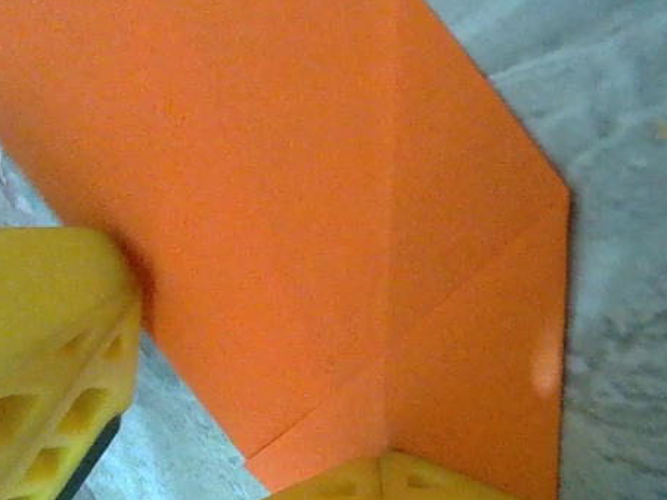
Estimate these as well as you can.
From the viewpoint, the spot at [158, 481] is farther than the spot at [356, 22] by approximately 15.3 cm.
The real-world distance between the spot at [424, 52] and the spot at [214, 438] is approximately 12.4 cm.
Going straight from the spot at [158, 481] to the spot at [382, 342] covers 17.5 cm.
